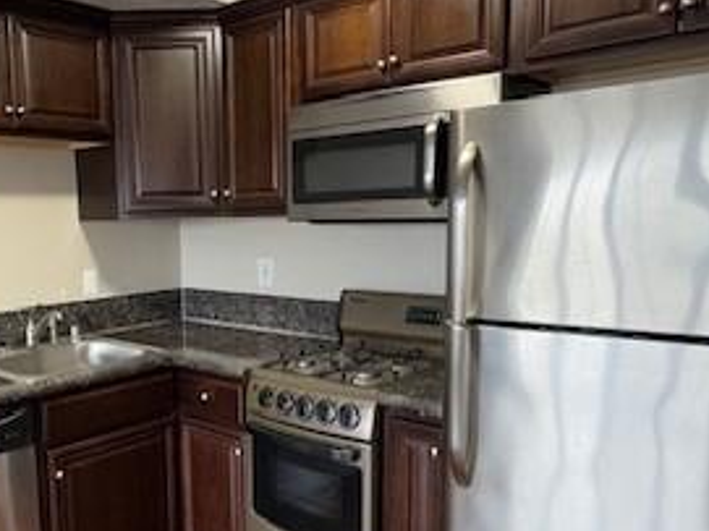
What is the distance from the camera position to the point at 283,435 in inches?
83.6

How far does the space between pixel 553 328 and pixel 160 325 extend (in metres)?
2.00

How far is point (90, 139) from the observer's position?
251 centimetres

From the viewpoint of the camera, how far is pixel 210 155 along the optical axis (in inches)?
104

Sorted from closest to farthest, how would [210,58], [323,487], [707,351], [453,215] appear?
1. [707,351]
2. [453,215]
3. [323,487]
4. [210,58]

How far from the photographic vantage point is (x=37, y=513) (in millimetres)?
1997

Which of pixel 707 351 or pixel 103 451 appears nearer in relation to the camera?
pixel 707 351

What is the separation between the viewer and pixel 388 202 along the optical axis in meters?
2.19

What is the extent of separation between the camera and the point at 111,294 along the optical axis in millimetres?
2897

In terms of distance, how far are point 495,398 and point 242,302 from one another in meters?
1.65

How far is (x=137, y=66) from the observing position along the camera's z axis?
2.59m

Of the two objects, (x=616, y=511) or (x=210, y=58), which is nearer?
(x=616, y=511)

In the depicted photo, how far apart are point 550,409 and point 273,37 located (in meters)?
1.66

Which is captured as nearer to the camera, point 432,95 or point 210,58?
point 432,95

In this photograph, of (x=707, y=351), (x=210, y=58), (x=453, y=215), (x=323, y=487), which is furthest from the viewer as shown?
(x=210, y=58)

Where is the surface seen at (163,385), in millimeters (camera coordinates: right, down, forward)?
(-726, 454, 2424)

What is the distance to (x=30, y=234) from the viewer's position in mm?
2588

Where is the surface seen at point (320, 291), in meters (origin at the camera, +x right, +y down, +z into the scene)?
(-0.17, 0.12, 2.83)

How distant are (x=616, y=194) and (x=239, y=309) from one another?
1917mm

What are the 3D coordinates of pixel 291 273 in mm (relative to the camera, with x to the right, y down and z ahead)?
(-297, 43, 2911)

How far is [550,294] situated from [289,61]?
1.39 meters

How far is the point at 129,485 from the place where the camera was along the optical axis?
2314 mm

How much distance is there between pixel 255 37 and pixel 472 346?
1.54 m
